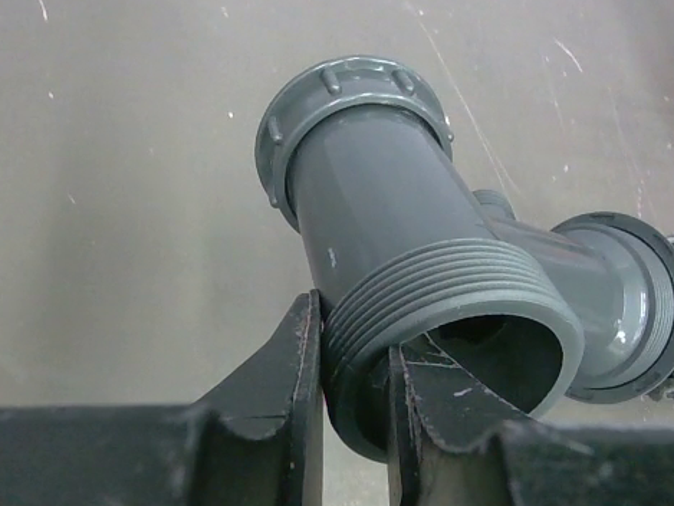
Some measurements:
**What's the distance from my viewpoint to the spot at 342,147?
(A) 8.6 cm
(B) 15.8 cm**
(B) 15.8 cm

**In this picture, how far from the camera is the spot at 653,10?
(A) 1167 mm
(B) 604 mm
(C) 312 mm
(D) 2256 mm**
(B) 604 mm

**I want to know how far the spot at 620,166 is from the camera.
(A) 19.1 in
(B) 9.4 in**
(A) 19.1 in

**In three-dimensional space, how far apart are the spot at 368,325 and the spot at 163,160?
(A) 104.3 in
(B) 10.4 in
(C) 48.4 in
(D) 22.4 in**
(B) 10.4 in

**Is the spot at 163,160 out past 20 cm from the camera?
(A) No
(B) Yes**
(B) Yes

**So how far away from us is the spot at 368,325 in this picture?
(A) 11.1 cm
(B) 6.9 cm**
(A) 11.1 cm

